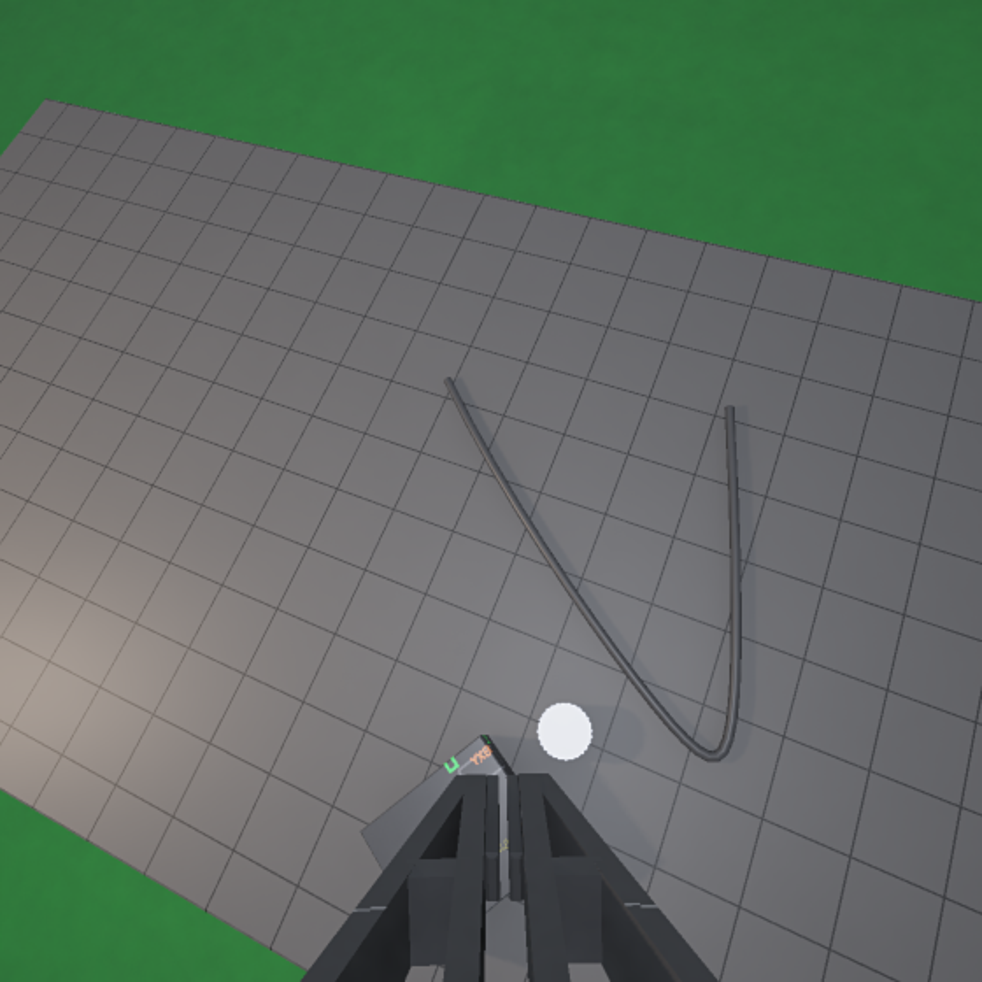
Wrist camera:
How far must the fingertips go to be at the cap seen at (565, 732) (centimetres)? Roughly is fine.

29

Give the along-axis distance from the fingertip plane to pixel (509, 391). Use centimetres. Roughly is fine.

38

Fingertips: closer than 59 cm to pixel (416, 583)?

Yes.

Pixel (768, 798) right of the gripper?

Yes.

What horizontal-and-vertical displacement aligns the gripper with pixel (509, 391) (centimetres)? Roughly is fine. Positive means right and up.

+1, +8

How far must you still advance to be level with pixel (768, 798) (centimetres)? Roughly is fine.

25

